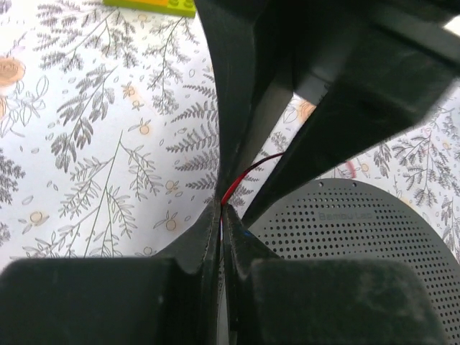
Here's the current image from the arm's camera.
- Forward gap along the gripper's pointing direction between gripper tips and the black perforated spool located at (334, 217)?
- about 2.1 centimetres
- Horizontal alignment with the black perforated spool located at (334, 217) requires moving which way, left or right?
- right
